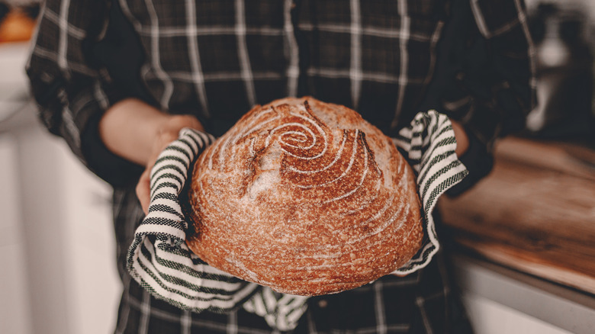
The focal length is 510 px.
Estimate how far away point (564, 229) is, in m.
0.71
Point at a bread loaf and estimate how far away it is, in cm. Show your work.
Location: (303, 200)
Edge pixels: (189, 189), (418, 210)
Size in pixels = √((418 − 189)² + (210 − 189)²) = 230 px
Physical size ≈ 21.5 cm
Depth = focal length × physical size ÷ size in pixels = 510 × 21.5 ÷ 230 = 47.7 cm
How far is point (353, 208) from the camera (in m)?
0.46
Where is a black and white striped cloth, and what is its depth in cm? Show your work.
Location: (230, 291)
Edge pixels: (130, 268), (464, 168)
Size in pixels = √((464 − 130)² + (268 − 168)²) = 349 px
Physical size ≈ 34.7 cm
Depth = focal length × physical size ÷ size in pixels = 510 × 34.7 ÷ 349 = 50.7 cm
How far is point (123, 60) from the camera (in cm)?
72.1
